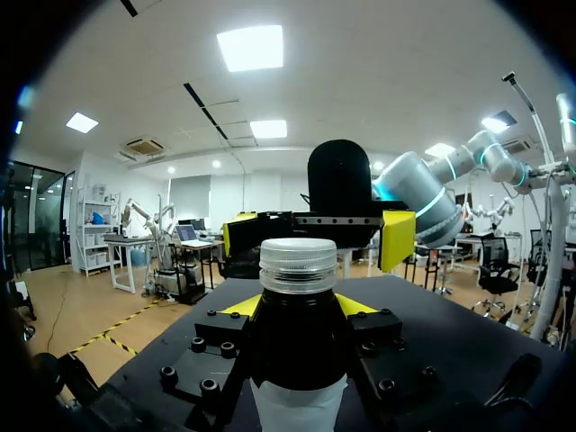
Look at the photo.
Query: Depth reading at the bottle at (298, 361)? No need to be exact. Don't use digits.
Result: eight centimetres
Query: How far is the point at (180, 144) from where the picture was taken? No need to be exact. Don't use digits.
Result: three hundred twenty-four centimetres
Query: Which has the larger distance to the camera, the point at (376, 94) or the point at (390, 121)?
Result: the point at (390, 121)
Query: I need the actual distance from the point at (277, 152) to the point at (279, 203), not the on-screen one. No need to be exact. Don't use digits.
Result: one hundred forty-three centimetres
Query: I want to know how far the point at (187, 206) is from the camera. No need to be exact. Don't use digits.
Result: four hundred eighty-three centimetres
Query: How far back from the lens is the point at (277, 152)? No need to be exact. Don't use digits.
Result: three hundred eighty-two centimetres
